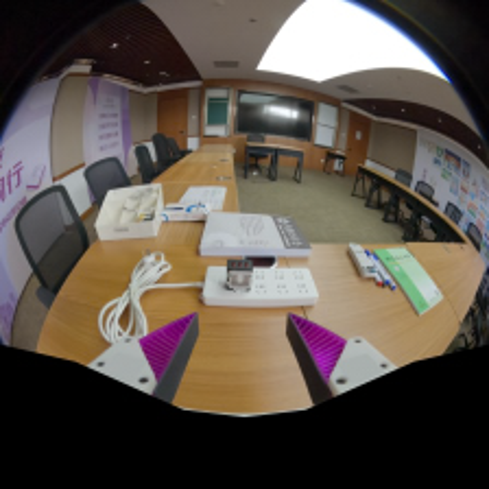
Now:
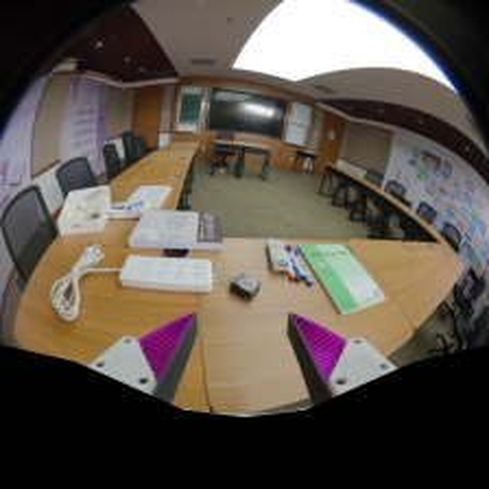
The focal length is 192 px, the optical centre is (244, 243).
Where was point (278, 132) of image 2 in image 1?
[306, 133]
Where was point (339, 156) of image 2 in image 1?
[367, 156]
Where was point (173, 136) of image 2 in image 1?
[202, 139]
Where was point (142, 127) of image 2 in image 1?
[169, 131]
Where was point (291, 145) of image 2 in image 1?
[320, 146]
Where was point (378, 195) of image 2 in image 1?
[412, 197]
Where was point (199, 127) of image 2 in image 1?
[228, 130]
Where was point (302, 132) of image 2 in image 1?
[330, 133]
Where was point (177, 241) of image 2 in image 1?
[262, 247]
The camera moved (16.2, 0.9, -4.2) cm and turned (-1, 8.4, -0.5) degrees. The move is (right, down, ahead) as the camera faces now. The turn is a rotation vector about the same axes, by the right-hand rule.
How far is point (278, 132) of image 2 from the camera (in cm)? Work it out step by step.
In image 1: (306, 133)
Lens distortion: too large to triangulate
Estimated depth ≈ 501.0 cm
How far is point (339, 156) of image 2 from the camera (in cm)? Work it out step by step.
In image 1: (367, 156)
Lens distortion: too large to triangulate
Estimated depth ≈ 595.5 cm
